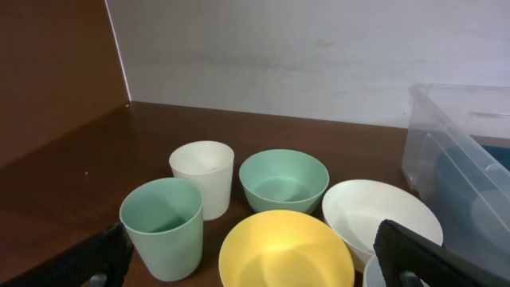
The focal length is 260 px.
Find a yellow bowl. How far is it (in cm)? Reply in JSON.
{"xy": [284, 251], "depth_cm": 28.7}
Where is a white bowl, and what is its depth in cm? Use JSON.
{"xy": [362, 202], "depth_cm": 34.1}
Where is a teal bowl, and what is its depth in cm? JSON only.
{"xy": [284, 176], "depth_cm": 40.9}
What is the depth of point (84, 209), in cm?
35.7
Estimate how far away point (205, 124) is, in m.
0.60
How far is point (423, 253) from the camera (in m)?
0.07
